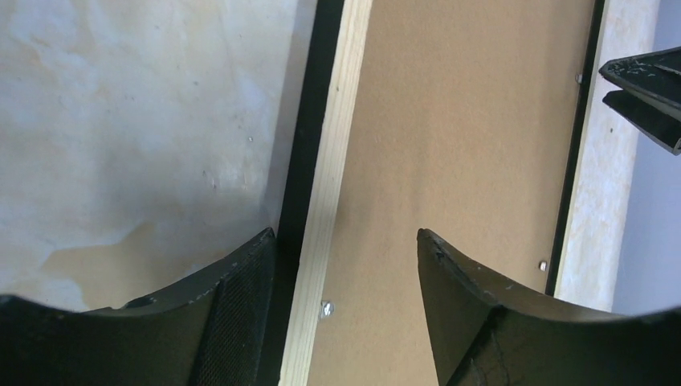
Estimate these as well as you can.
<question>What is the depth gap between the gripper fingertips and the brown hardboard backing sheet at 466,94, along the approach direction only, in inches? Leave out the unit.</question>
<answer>4.5</answer>
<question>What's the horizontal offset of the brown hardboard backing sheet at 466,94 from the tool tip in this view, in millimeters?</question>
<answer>right 79</answer>
